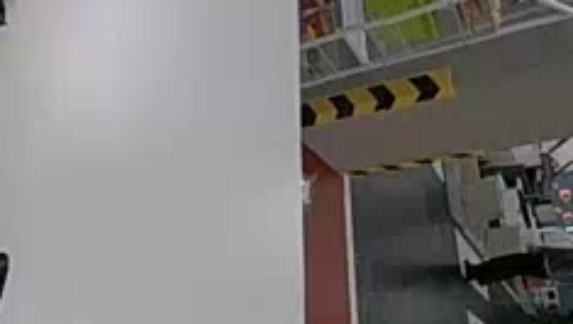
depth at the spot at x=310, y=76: 2.213 m
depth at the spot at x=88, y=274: 0.322 m
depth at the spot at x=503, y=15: 2.143 m
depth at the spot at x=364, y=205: 3.712 m
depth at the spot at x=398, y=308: 3.900 m
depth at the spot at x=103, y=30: 0.373 m
